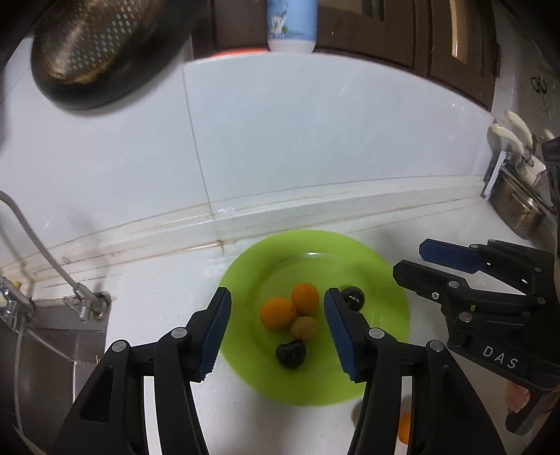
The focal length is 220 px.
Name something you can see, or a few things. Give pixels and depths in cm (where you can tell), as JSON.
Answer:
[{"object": "dark strainer pan", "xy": [95, 46]}, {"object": "orange fruit", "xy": [404, 429]}, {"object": "steel sink", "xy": [46, 336]}, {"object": "tan lychee", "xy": [303, 328], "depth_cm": 19.3}, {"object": "lime green plate", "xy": [385, 280], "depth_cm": 23.6}]

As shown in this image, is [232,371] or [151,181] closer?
[232,371]

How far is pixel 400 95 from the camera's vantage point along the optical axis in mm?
217

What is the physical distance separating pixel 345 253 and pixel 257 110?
20.6cm

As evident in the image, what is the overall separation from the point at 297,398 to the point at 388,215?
1.070ft

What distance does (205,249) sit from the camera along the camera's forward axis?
30.4cm

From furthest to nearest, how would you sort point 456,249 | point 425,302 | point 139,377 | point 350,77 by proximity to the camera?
1. point 425,302
2. point 350,77
3. point 456,249
4. point 139,377

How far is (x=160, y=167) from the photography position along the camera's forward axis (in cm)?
22.3

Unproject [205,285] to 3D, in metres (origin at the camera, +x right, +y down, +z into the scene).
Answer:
(-0.092, 0.062, 0.260)

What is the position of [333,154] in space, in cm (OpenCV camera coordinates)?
(7.6, -11.3, 27.1)

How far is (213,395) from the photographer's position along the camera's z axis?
6.45 inches

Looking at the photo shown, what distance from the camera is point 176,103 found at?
0.178 metres

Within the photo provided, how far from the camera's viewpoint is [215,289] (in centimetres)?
25.6

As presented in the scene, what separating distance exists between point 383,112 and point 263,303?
0.296 metres

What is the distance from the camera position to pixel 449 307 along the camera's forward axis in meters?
0.079

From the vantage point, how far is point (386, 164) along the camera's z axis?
0.300 m

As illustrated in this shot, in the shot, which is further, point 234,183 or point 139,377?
point 234,183
